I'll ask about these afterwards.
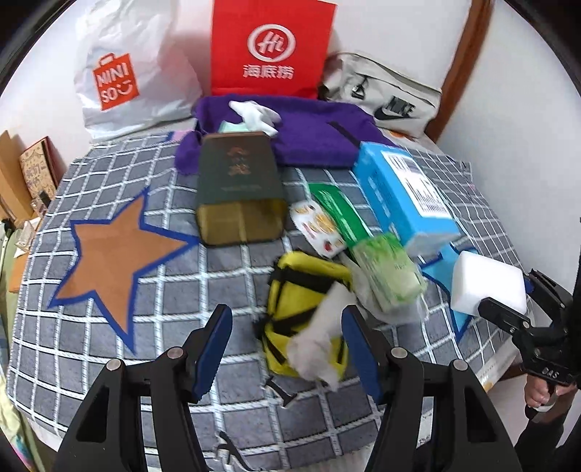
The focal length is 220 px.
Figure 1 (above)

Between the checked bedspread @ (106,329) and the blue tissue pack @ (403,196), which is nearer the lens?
the checked bedspread
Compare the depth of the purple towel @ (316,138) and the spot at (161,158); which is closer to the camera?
the spot at (161,158)
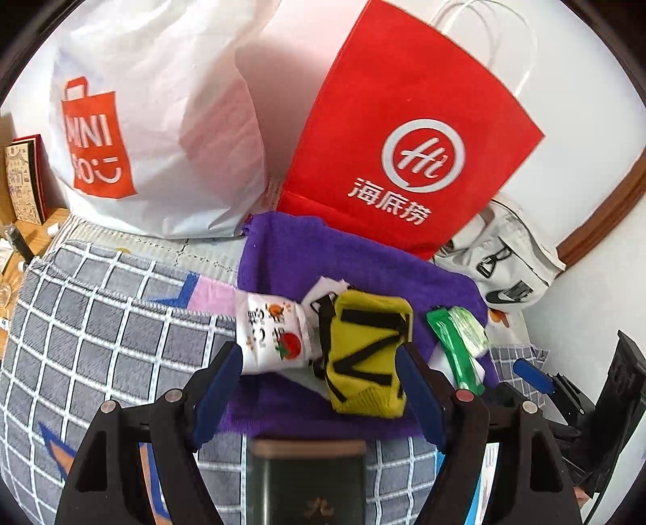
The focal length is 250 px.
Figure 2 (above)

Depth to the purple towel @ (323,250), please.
10.9 in
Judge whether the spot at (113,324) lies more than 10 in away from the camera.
nope
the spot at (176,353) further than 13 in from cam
nope
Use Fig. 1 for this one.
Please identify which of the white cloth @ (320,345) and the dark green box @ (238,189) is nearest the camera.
the white cloth
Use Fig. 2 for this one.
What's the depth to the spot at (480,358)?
11.1 in
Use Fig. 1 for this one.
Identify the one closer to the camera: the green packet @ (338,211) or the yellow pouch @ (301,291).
the yellow pouch
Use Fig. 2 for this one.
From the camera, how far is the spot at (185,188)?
6.4 in
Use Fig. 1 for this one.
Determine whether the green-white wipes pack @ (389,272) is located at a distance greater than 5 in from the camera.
yep
